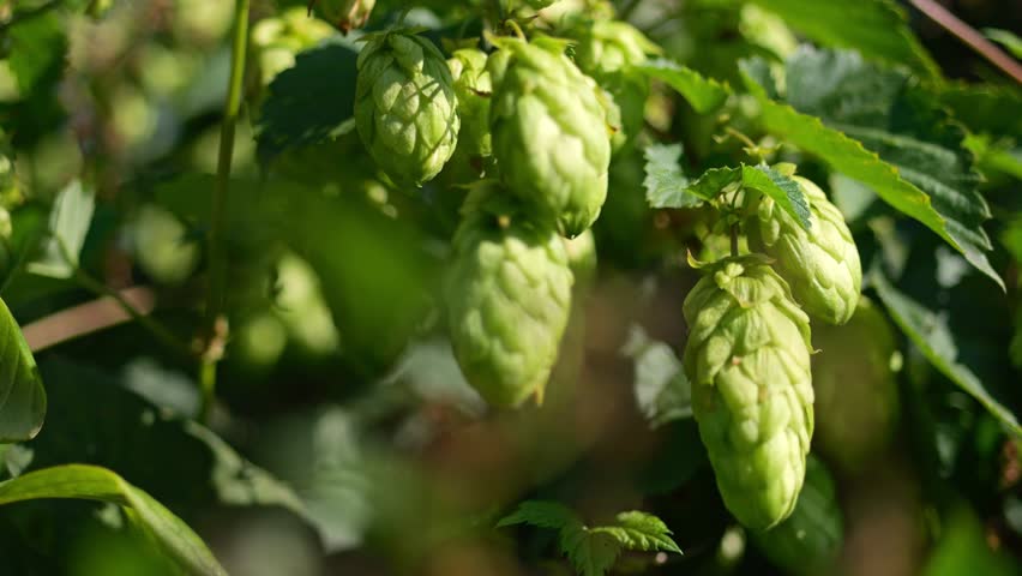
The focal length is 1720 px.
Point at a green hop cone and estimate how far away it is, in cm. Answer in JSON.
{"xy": [750, 387], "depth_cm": 28.2}
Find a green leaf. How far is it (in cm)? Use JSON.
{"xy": [883, 141], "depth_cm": 35.2}
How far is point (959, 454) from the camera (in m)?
0.370
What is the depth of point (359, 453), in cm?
41.2
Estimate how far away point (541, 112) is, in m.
0.276
